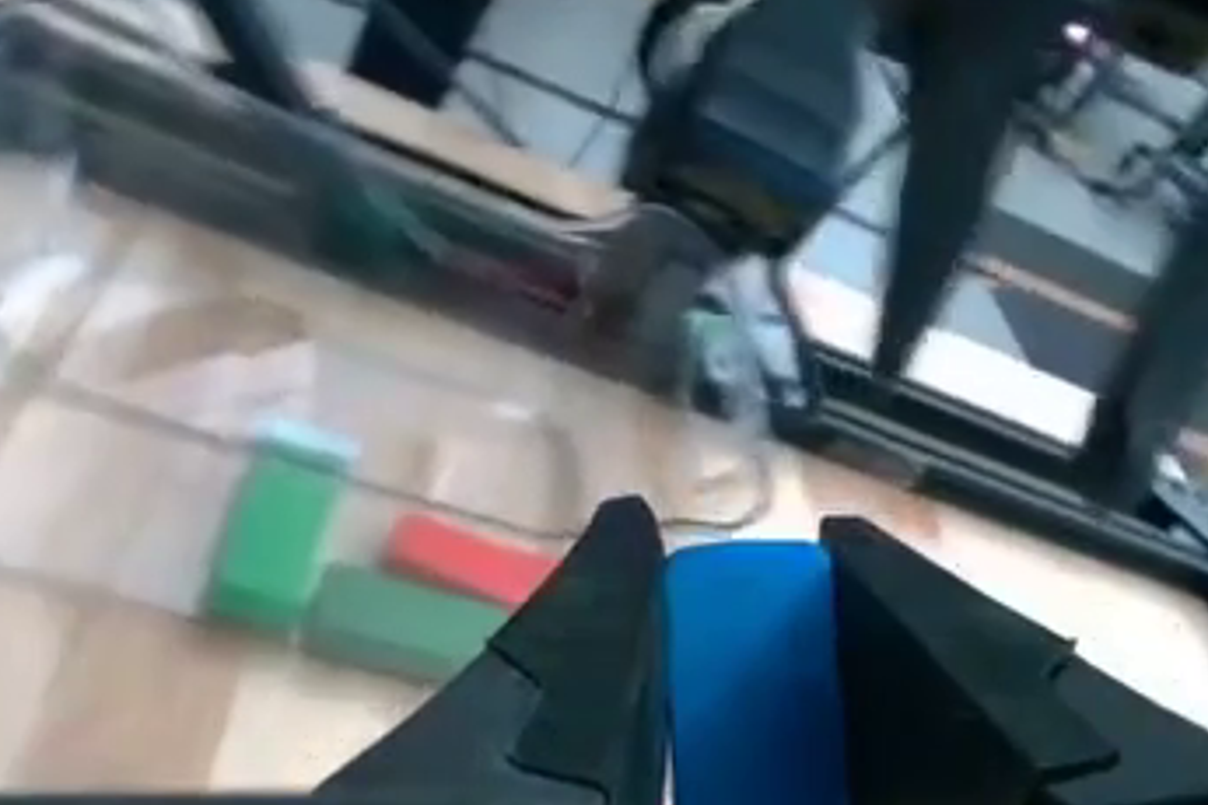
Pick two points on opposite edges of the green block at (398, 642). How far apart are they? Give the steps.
Actual span ≈ 2.9 cm
Edge pixels: (390, 675), (415, 584)
Span in pixels = √((415 - 390)² + (675 - 584)²) = 94 px
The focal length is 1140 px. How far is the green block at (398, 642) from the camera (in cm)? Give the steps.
Distance from the camera = focal length × actual span / span in pixels = 1140 × 2.9 / 94 = 35.2 cm
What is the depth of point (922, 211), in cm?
14.0
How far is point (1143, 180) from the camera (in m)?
5.026
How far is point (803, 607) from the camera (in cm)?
9.8
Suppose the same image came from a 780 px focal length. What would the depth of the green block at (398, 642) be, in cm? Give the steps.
Distance from the camera = focal length × actual span / span in pixels = 780 × 2.9 / 94 = 24.1 cm
